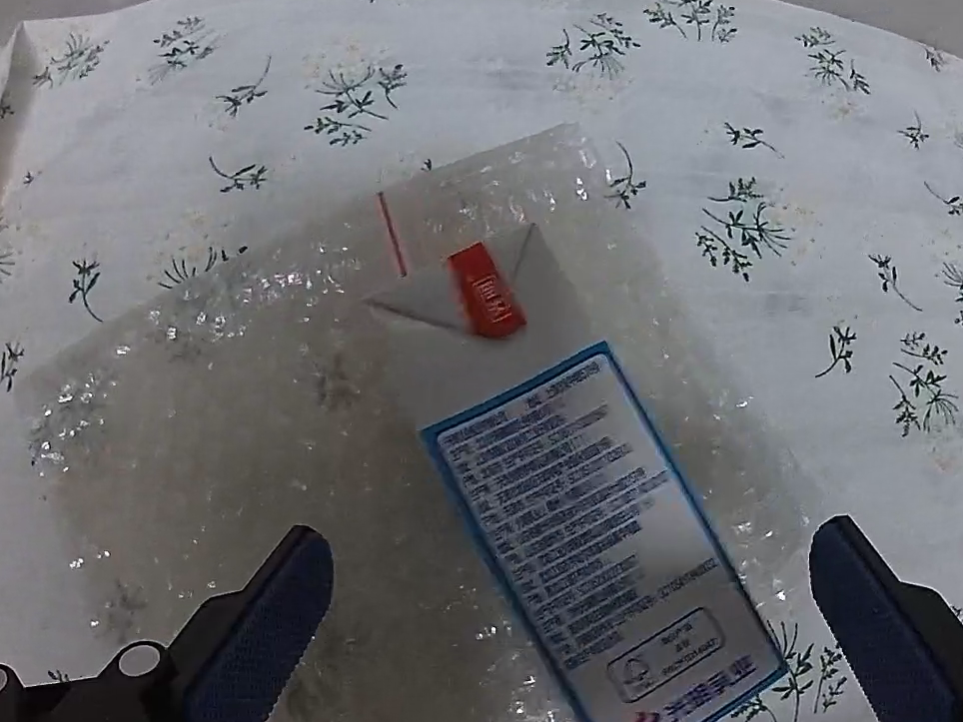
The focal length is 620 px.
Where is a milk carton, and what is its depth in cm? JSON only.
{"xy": [576, 511], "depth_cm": 11.1}
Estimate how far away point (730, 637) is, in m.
0.11
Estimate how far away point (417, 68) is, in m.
0.22
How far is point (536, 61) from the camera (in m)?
0.23
